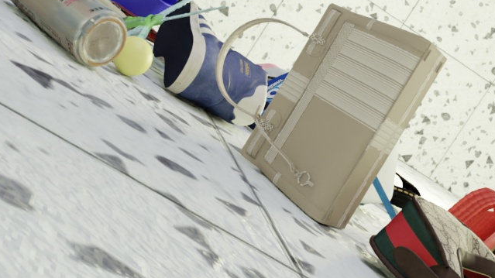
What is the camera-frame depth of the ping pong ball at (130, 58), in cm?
70.5
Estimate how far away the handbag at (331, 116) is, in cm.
66.3
